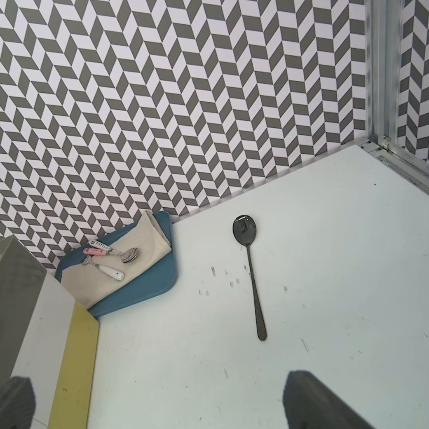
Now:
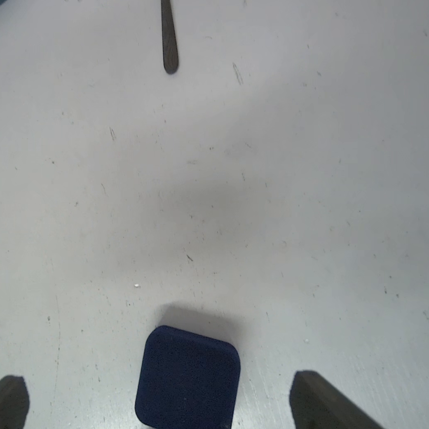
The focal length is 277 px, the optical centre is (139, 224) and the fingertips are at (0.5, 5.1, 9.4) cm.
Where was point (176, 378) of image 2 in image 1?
out of view
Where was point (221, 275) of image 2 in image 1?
out of view
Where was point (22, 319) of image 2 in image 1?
out of view
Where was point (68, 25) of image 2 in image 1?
[200, 307]
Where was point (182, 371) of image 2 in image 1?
out of view
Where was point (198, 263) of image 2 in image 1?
out of view
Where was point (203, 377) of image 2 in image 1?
out of view
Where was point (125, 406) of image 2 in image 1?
out of view
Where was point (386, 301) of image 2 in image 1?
out of view
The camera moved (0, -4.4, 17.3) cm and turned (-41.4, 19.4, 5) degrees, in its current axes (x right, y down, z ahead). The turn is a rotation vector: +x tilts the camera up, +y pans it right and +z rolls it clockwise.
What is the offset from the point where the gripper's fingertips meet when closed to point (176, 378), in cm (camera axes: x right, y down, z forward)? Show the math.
Match in image 1: out of view, so can't triangulate
Estimated depth ≈ 16.7 cm
Right of the camera ≈ 2.2 cm
Down from the camera ≈ 8.6 cm
Offset = (right, down, depth) - fingertips = (2.2, 8.6, 16.7) - (0.5, 5.1, 9.4) = (1.7, 3.5, 7.3) cm
Between the fingers? no
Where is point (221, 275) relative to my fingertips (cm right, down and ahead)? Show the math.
Match in image 1: out of view, so can't triangulate
Estimated depth ≈ 18.7 cm
Right of the camera ≈ 5.5 cm
Down from the camera ≈ 3.2 cm
Offset = (right, down, depth) - fingertips = (5.5, 3.2, 18.7) - (0.5, 5.1, 9.4) = (5.0, -1.9, 9.3) cm
Between the fingers? no
